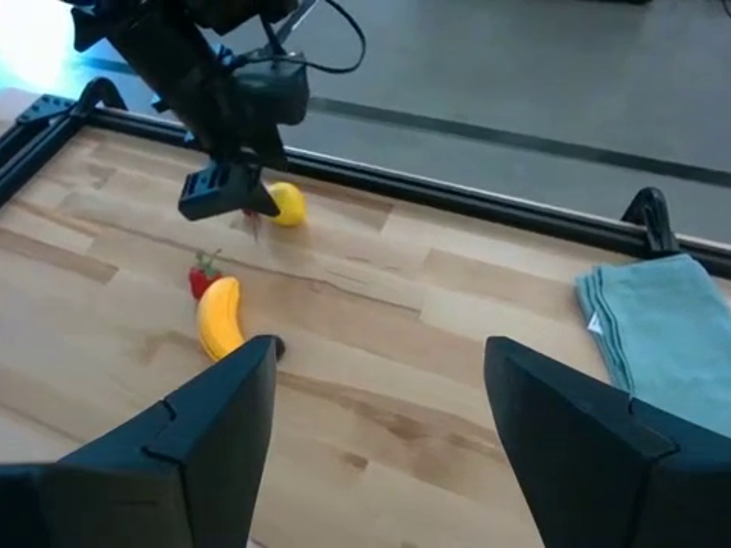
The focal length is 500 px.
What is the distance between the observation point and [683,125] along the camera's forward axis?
1888 mm

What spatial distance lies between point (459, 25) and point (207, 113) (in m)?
2.304

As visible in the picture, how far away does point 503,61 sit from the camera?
2.174 m

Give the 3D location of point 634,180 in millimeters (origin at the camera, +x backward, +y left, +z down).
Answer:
(-1744, -928, -324)

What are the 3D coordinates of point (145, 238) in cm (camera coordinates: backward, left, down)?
(-54.2, 24.5, -4.0)

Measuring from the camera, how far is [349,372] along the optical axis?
1.444 ft

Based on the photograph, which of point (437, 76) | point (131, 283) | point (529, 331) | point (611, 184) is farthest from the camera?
point (437, 76)

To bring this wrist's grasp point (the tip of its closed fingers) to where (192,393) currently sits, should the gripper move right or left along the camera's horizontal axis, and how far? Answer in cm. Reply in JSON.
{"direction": "left", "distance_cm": 3.3}

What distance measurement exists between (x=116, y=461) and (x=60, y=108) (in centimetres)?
75.2

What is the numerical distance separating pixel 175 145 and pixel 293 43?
1.952 metres

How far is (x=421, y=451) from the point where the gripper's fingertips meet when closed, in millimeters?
317

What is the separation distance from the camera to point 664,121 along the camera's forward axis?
6.267 ft

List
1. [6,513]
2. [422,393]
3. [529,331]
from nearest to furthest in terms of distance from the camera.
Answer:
[6,513] < [422,393] < [529,331]

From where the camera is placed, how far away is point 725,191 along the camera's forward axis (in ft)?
5.559

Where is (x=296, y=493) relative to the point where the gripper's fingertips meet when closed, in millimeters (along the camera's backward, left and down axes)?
(-274, 61, 153)

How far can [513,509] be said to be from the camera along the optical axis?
37.1 cm

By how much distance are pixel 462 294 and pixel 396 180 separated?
6.06 inches

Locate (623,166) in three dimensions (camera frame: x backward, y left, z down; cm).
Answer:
(-178.0, -91.0, -38.0)

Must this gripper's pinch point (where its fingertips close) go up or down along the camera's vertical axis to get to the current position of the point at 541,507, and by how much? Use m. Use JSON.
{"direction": "down", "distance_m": 0.022}

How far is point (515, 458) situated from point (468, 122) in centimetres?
199.7

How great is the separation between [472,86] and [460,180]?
1.845ft

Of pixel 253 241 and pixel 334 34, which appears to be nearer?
pixel 253 241

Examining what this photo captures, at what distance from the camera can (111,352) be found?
1.518 ft

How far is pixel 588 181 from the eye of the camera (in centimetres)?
174.9

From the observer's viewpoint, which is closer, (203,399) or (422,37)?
(203,399)

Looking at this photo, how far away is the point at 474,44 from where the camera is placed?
2.260 metres

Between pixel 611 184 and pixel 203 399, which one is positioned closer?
pixel 203 399
